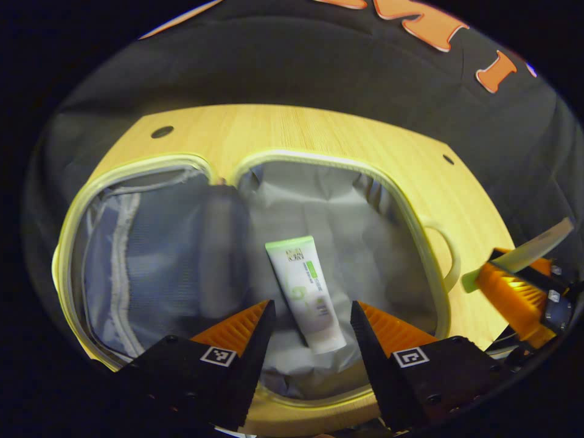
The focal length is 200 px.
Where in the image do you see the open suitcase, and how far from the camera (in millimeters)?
[436,267], 160 millimeters

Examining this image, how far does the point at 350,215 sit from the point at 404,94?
490mm

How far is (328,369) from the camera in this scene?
0.147 m

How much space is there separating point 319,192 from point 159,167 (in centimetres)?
23.9

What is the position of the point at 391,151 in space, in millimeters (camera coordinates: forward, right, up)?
(433, 254, 203)

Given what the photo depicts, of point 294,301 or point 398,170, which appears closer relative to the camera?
point 294,301

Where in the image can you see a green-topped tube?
[305, 293]

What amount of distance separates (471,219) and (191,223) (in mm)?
608

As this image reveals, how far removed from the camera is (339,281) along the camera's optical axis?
0.217 m

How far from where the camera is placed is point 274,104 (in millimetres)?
460

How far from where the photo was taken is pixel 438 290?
0.148m

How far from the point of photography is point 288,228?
249 mm

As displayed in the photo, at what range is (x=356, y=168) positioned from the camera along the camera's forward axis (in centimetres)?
26.0

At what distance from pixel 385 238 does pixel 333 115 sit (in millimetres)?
445

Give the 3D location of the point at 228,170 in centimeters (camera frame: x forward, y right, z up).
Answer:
(30.5, -10.7, 9.1)

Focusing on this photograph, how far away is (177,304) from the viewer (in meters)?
0.143

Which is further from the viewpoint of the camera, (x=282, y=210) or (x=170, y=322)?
(x=282, y=210)

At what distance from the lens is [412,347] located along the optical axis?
62 mm

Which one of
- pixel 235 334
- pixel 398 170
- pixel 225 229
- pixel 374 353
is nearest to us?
pixel 374 353
